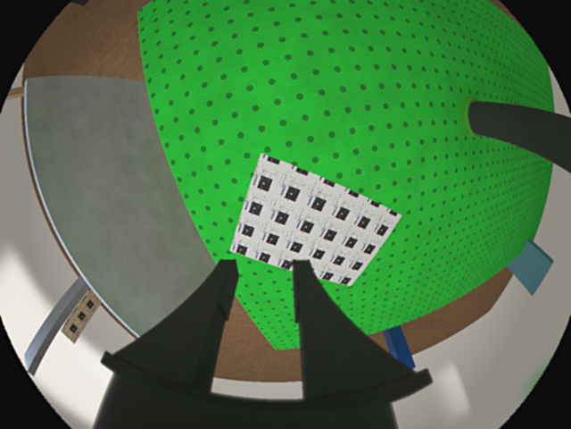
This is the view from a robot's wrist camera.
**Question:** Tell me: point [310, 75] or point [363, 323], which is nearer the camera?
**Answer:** point [310, 75]

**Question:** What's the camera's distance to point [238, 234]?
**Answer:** approx. 35.9 cm

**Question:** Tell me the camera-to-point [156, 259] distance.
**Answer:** approx. 50.4 cm

